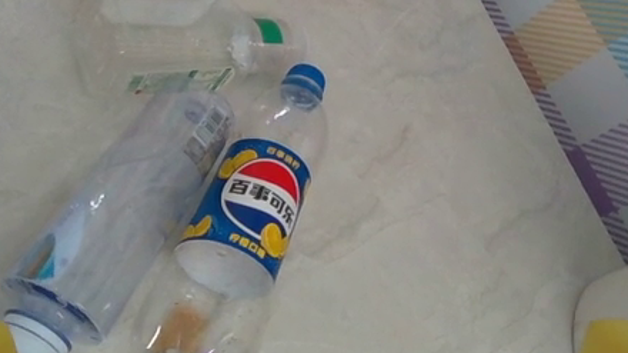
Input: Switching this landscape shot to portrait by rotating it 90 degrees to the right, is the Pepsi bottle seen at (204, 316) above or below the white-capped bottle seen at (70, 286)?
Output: below
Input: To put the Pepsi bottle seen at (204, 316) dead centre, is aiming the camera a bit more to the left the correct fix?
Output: yes
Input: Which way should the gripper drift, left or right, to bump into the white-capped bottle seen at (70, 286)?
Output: left
